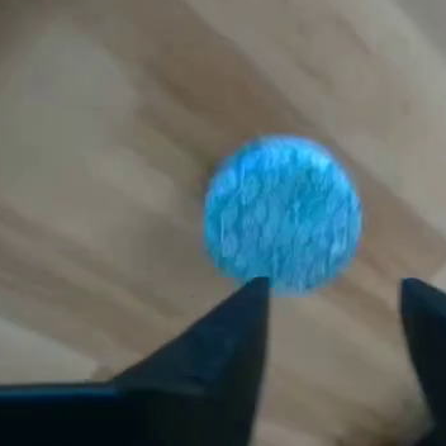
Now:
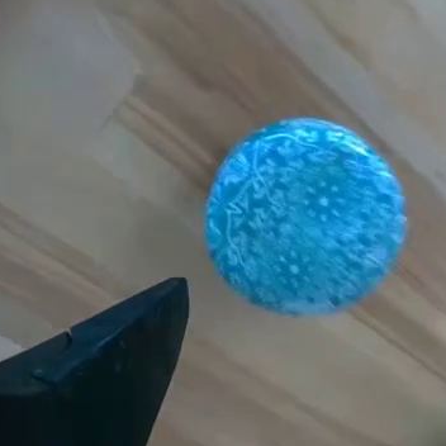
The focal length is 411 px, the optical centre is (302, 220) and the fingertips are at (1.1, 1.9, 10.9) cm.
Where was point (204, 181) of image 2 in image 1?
[195, 188]
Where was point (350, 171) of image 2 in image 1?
[316, 182]
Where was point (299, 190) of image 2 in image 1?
[277, 198]
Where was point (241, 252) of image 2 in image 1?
[232, 248]
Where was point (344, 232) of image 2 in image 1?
[313, 229]
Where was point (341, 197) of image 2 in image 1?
[310, 202]
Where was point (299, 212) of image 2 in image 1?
[277, 215]
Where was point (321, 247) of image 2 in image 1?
[295, 242]
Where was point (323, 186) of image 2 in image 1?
[295, 194]
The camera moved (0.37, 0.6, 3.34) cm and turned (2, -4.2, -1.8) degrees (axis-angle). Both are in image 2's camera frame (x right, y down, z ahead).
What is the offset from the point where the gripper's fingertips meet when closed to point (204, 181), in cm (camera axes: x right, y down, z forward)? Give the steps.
In image 1: (195, 188)
Lens distortion: small
With the camera's turn undone = (195, 188) rotated by (-2, 4.2, 1.8) degrees = (228, 200)
Disparity in x = 228 - 204 = 24 px
Pixels from centre = 228 - 302 = -74 px
Depth = (focal length × move right - pixels from centre × move ahead) / disparity = (411 × 0.37 - (-74) × 3.34) / 24 = (152.07 - (-247.16)) / 24 = 399.23 / 24 = 16.6 cm
Right of the camera = (x - centre x) × depth / focal length = (204 - 302) × 16.6 / 411 = -4.0 cm
Down from the camera = (y - centre y) × depth / focal length = (181 - 220) × 16.6 / 411 = -1.6 cm
Offset = (right, down, depth) - fingertips = (-4.0, -1.6, 16.6) - (1.1, 1.9, 10.9) = (-5.1, -3.5, 5.7) cm
Would the fingertips close on that exact spot? no
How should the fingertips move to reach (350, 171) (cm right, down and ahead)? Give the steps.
In image 1: (316, 182)
Lens distortion: small
With the camera's turn undone = (316, 182) rotated by (-2, 4.2, 1.8) degrees = (347, 197)
Disparity in y = 197 - 171 = 26 px
Pixels from centre = 197 - 220 = -23 px
Depth = (focal length × move down - pixels from centre × move ahead) / disparity = (411 × 0.6 - (-23) × 3.34) / 26 = (246.6 - (-76.82)) / 26 = 323.42 / 26 = 12.4 cm
Right of the camera = (x - centre x) × depth / focal length = (350 - 302) × 12.4 / 411 = 1.4 cm
Down from the camera = (y - centre y) × depth / focal length = (171 - 220) × 12.4 / 411 = -1.5 cm
Offset = (right, down, depth) - fingertips = (1.4, -1.5, 12.4) - (1.1, 1.9, 10.9) = (0.3, -3.4, 1.5) cm
Would the fingertips close on that exact spot? no
